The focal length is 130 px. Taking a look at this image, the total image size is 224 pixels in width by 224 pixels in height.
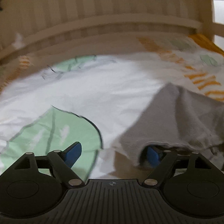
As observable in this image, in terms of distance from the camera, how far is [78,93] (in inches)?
12.14

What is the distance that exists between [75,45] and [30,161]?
78.5cm

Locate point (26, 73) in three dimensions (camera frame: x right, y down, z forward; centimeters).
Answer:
(-46.6, -21.1, 55.8)

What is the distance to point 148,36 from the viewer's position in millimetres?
704

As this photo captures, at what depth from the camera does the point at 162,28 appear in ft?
2.360

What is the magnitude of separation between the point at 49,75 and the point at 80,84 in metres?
0.207

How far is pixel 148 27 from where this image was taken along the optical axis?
716mm

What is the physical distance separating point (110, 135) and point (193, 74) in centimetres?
31.2

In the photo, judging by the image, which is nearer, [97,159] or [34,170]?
[34,170]

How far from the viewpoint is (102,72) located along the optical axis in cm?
35.9

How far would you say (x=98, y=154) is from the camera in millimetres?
168

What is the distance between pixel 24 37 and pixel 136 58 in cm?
83.0

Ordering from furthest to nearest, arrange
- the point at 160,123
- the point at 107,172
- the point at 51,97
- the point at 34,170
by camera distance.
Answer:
the point at 51,97 → the point at 160,123 → the point at 107,172 → the point at 34,170

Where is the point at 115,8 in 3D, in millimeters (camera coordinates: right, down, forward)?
(19, -685, 641)

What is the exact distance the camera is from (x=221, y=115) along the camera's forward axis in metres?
0.151

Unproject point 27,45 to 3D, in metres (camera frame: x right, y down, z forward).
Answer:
(-0.606, -0.478, 0.676)

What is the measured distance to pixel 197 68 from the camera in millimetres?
356

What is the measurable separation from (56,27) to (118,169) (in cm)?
87.9

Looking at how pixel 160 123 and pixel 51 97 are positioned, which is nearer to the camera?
pixel 160 123

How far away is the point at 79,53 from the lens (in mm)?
575

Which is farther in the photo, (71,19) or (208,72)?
(71,19)

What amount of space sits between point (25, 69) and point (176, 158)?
0.856m

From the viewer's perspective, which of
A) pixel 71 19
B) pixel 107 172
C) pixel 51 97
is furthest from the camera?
pixel 71 19
